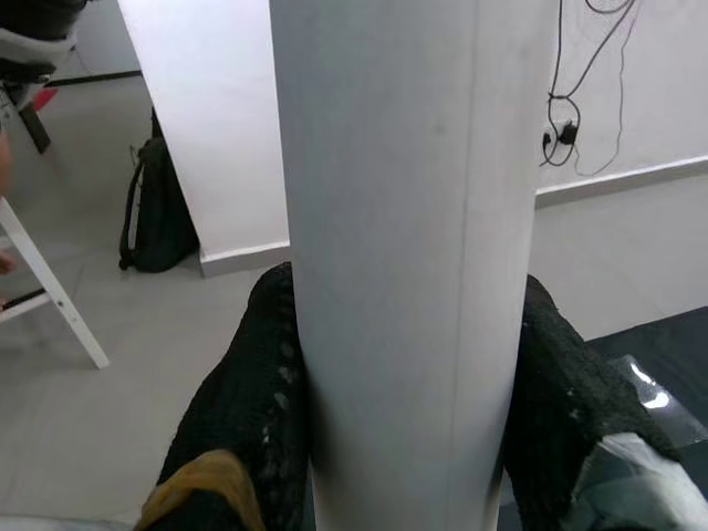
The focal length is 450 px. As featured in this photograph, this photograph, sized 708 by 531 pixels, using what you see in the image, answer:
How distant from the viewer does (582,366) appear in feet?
0.204

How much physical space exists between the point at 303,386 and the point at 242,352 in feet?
0.035

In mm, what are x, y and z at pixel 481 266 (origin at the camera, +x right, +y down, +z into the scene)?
(16, 1, 56)

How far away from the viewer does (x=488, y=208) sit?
0.055 m

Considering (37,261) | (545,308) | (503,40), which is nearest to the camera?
(503,40)

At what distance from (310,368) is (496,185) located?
3.7 centimetres

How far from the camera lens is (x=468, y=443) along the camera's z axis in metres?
0.065

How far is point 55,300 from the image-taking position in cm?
92.2

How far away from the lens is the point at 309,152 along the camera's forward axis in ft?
0.188

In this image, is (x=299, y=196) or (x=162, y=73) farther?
(x=162, y=73)

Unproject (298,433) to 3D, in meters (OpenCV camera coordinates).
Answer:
(-0.008, 0.025, 0.063)

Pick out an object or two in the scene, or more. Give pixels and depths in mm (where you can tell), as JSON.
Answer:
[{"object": "leg", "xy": [409, 254], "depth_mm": 55}, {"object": "backpack", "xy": [160, 211]}]

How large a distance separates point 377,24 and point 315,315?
0.122 ft

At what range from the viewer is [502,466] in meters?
0.074

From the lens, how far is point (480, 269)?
5.7cm

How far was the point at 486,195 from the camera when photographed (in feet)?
0.179

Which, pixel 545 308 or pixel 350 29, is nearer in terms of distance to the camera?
pixel 350 29
